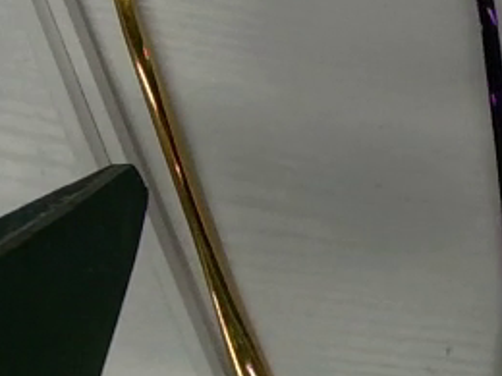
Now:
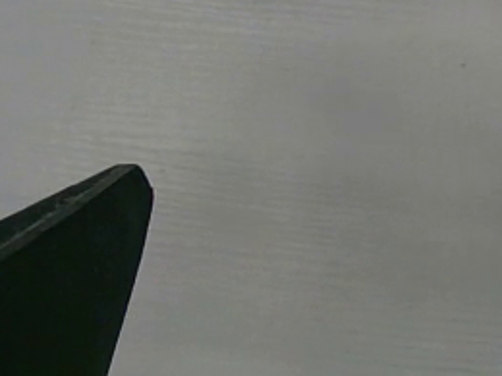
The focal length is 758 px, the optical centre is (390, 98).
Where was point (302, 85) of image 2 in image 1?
out of view
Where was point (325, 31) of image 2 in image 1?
out of view
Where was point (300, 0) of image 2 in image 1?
out of view
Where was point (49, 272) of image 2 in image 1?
on the gripper
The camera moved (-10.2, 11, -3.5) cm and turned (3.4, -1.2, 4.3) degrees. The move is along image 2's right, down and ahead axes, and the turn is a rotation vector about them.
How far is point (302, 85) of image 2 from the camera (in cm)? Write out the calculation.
Match in image 1: out of view, so can't triangulate
Depth by eye ≈ 24.2 cm
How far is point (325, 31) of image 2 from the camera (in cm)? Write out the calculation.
Match in image 1: out of view, so can't triangulate
Depth by eye ≈ 23.8 cm
